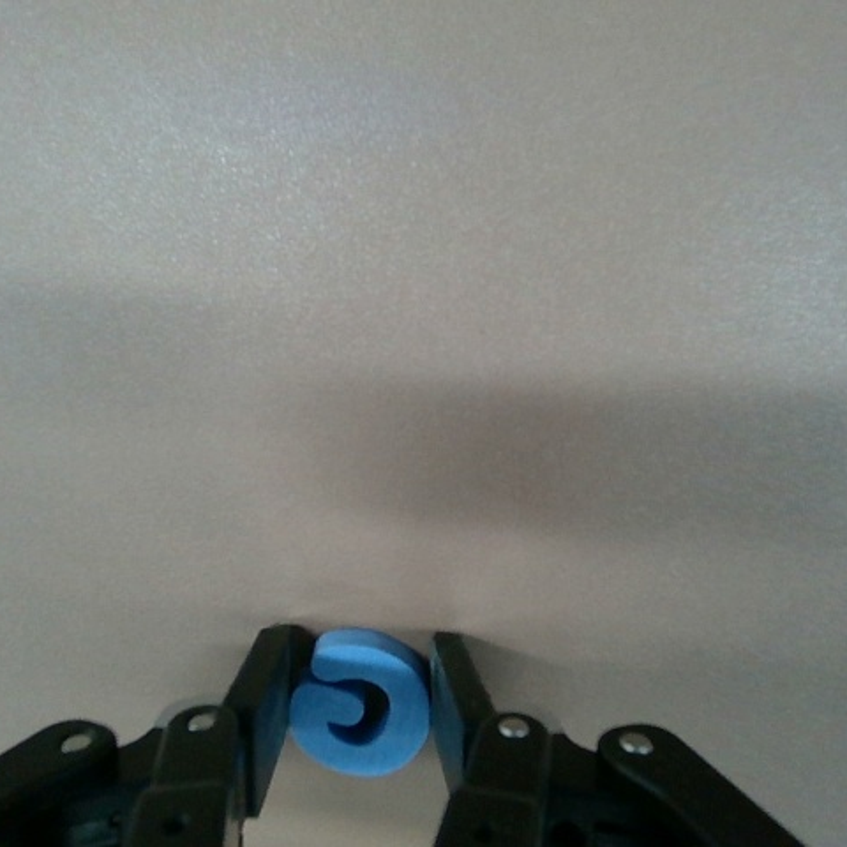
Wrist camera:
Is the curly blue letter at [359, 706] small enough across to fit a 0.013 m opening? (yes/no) no
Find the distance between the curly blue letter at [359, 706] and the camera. Roughly 14.9 cm from the viewpoint.
